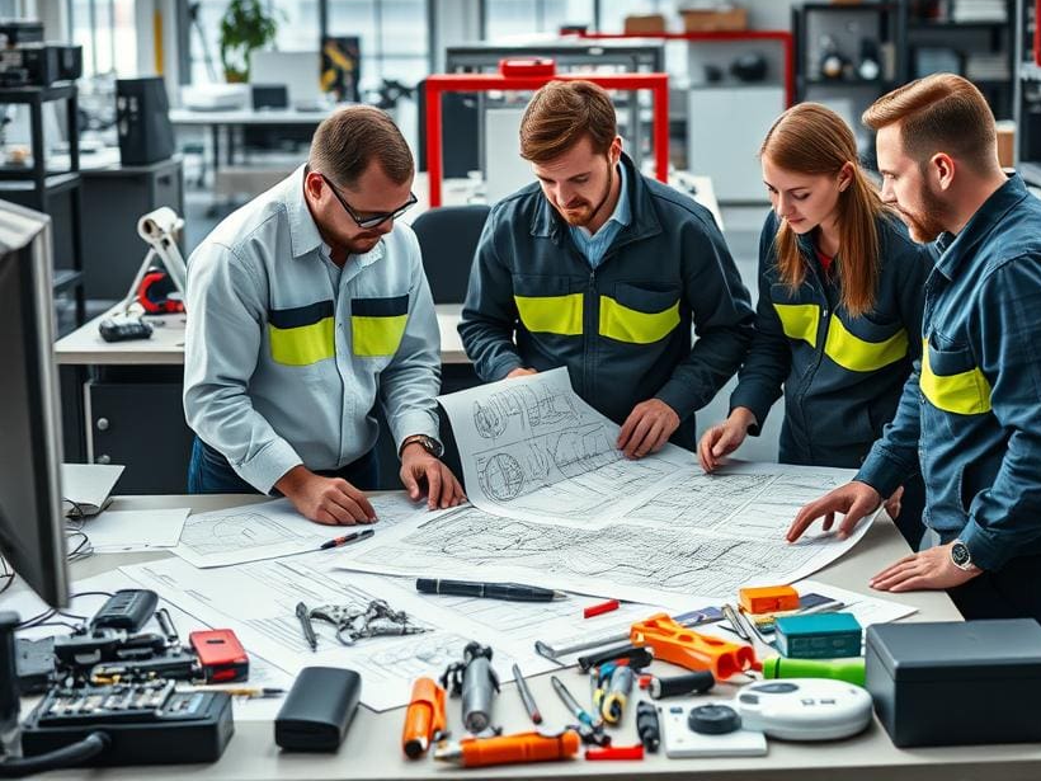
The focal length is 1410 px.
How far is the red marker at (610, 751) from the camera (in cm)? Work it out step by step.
Opposite edges: (583, 754), (644, 752)
Actual span across the line of sight ≈ 6.0 cm
Span in the image = √((644 − 583)² + (754 − 752)²) = 61 px
Distance = focal length × actual span / span in the image = 1410 × 6.0 / 61 = 138.7 cm
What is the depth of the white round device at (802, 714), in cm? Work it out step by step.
Opposite edges: (733, 708), (873, 708)
Actual span across the line of sight ≈ 14.1 cm
Span in the image = 873 − 733 = 140 px
Distance = focal length × actual span / span in the image = 1410 × 14.1 / 140 = 142.0 cm
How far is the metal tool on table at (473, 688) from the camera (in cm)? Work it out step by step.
Opposite edges: (465, 645), (484, 733)
Actual span across the line of sight ≈ 9.5 cm
Span in the image = √((484 − 465)² + (733 − 645)²) = 90 px
Distance = focal length × actual span / span in the image = 1410 × 9.5 / 90 = 148.8 cm
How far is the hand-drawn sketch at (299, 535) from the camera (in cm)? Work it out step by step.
Opposite edges: (174, 554), (437, 511)
Actual span across the line of sight ≈ 38.3 cm
Span in the image = √((437 − 174)² + (554 − 511)²) = 266 px
Distance = focal length × actual span / span in the image = 1410 × 38.3 / 266 = 203.0 cm
